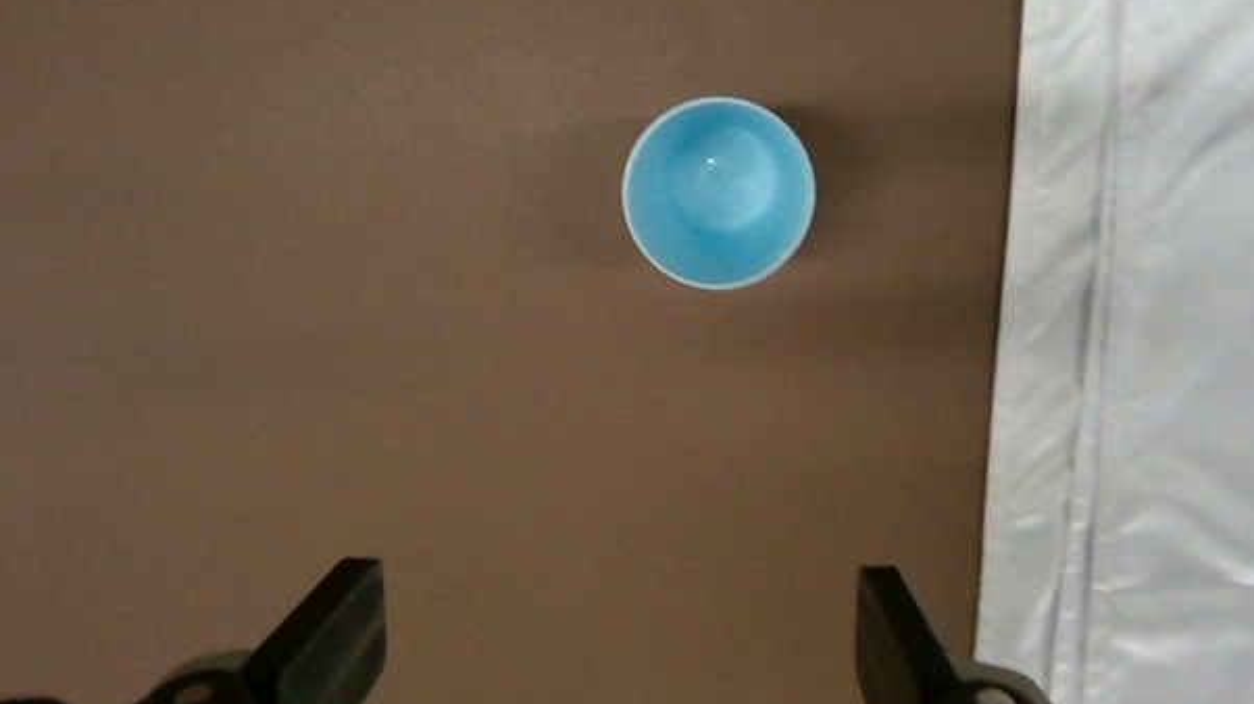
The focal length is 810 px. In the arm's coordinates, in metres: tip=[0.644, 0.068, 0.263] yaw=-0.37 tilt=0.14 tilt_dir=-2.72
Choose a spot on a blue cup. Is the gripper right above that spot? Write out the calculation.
Blue cup: pixel (719, 176)
Where the gripper would land: (704, 322)
Offset right in the picture ≈ 0.008 m
Offset up in the picture ≈ 0.075 m
Picture right, in the arm's axes = (cos(yaw), sin(yaw)) = (cos(-0.37), sin(-0.37)) = (0.932, -0.362)
Picture up, in the arm's axes = (-sin(yaw), cos(yaw)) = (0.362, 0.932)
Move = offset right × picture right + offset up × picture up = 0.008 × (0.932, -0.362) + 0.075 × (0.362, 0.932) = (0.035, 0.067) m
Target = tip + move = (0.644, 0.068) + (0.035, 0.067) = (0.679, 0.135) m
Distance to move = √(0.035² + 0.067²) = 0.076 m
Lined up (within 0.02 m)? 0.076 ≥ 0.02, so no
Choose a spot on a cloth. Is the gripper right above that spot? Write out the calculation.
Cloth: pixel (1159, 550)
Where the gripper would land: (704, 322)
Offset right in the picture ≈ 0.239 m
Offset up in the picture ≈ -0.123 m
Picture right, in the arm's axes = (cos(yaw), sin(yaw)) = (cos(-0.37), sin(-0.37)) = (0.932, -0.362)
Picture up, in the arm's axes = (-sin(yaw), cos(yaw)) = (0.362, 0.932)
Move = offset right × picture right + offset up × picture up = 0.239 × (0.932, -0.362) + (-0.123) × (0.362, 0.932) = (0.178, -0.201) m
Target = tip + move = (0.644, 0.068) + (0.178, -0.201) = (0.822, -0.133) m
Distance to move = √(0.178² + (-0.201)²) = 0.268 m
Lined up (within 0.02 m)? 0.268 ≥ 0.02, so no
